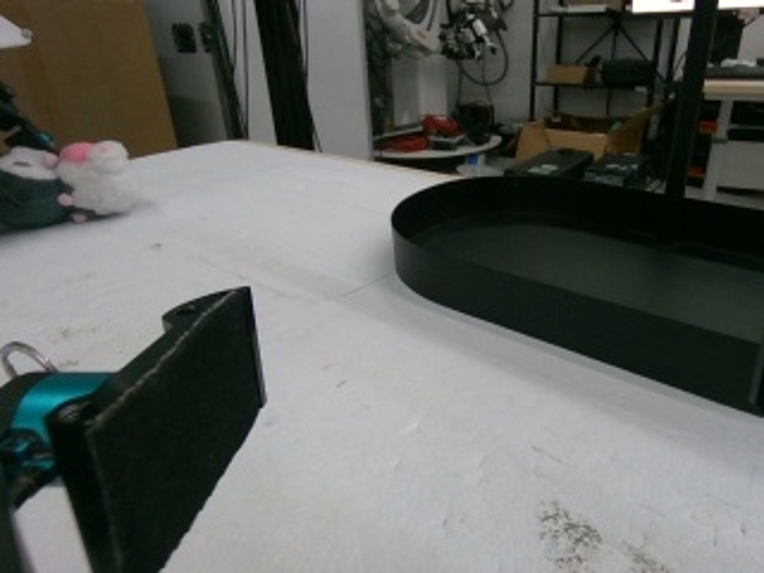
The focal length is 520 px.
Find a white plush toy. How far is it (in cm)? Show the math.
Location: (91, 161)
Edge pixels: (88, 144), (101, 217)
Size in pixels = sqrt((101 - 88)**2 + (217 - 144)**2) = 74 px
Physical size ~ 5.6 cm
Distance = focal length * physical size / size in pixels = 520 * 5.6 / 74 = 39.4 cm
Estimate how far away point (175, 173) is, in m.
0.544
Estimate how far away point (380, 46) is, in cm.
295.3
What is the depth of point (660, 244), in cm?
33.3
